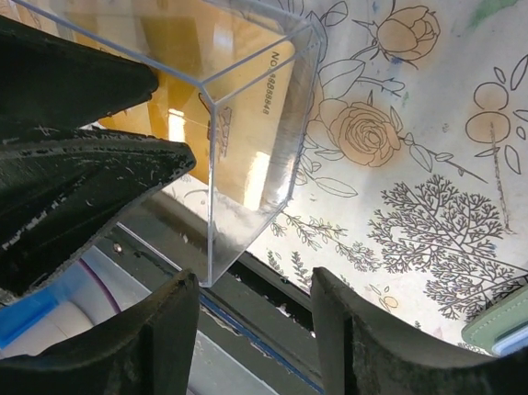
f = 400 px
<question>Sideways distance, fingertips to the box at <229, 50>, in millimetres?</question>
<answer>Left by 10 mm</answer>
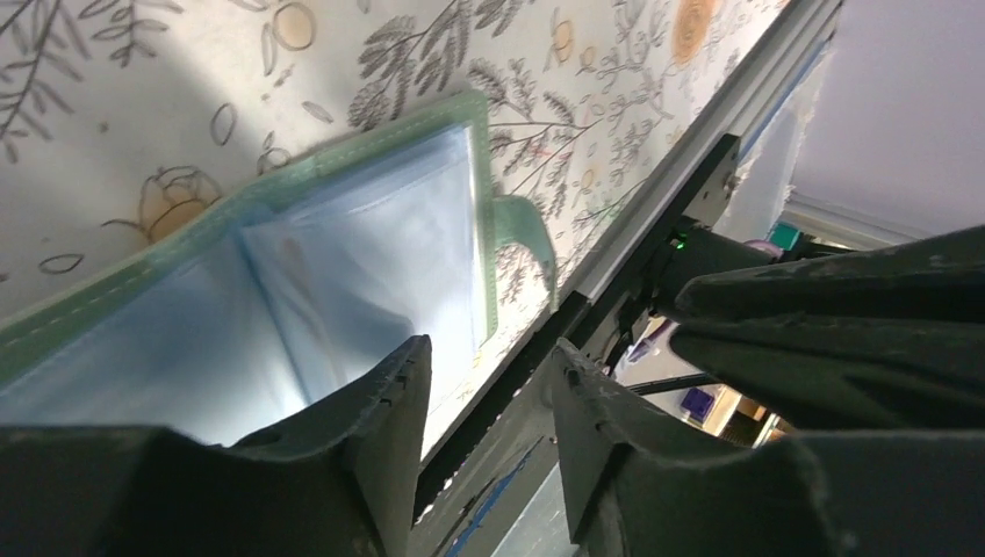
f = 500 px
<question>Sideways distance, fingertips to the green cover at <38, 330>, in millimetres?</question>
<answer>Left by 74 mm</answer>
